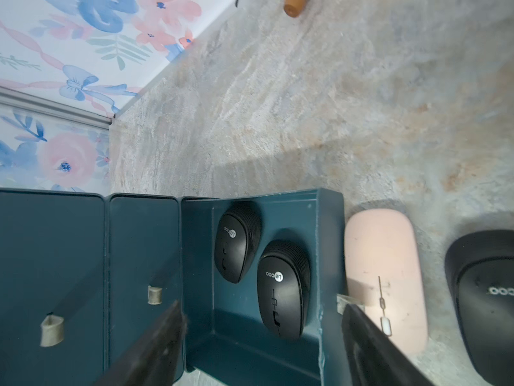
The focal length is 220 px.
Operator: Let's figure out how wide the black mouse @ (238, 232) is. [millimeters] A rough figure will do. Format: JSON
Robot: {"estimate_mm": 57}
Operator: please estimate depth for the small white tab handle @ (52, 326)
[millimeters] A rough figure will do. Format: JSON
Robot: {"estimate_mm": 154}
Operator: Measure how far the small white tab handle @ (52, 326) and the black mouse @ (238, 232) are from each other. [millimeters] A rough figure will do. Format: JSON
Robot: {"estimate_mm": 170}
